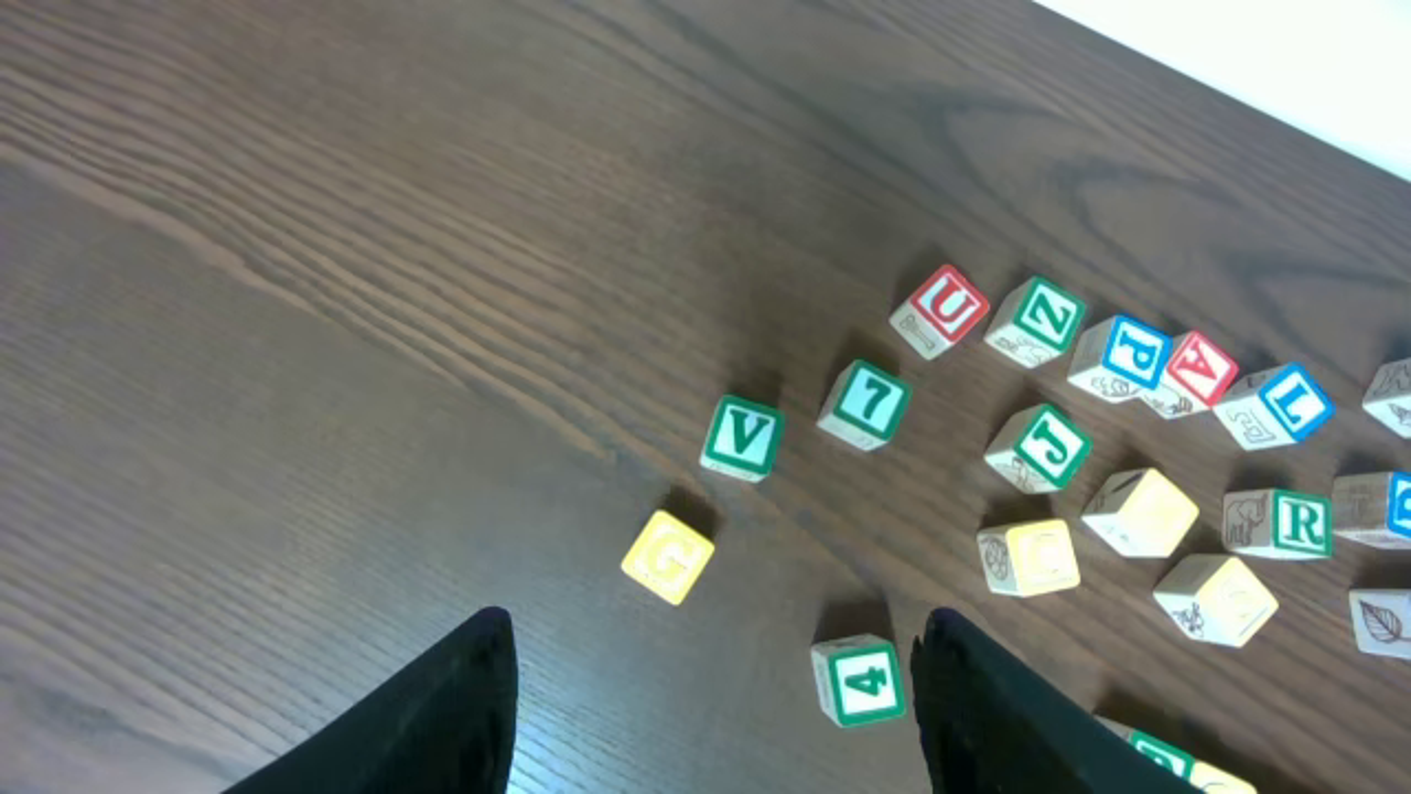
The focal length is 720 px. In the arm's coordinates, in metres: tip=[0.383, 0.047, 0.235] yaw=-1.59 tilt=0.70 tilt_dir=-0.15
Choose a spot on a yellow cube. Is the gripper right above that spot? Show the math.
Yellow cube: pixel (666, 554)
Where the gripper would land: (651, 594)
Error right in the picture ≈ 0.007 m
Error up in the picture ≈ 0.016 m
Picture right, in the arm's axes = (cos(yaw), sin(yaw)) = (cos(-1.59), sin(-1.59)) = (-0.019, -1.000)
Picture up, in the arm's axes = (-sin(yaw), cos(yaw)) = (1.000, -0.019)
Move = error right · picture right + error up · picture up = 0.007 · (-0.019, -1.000) + 0.016 · (1.000, -0.019) = (0.016, -0.007) m
Goal = tip + move = (0.383, 0.047) + (0.016, -0.007) = (0.399, 0.040) m
Distance to move = √(0.016² + (-0.007)²) = 0.017 m
Lined up (within 0.02 m)? 0.017 < 0.02, so yes
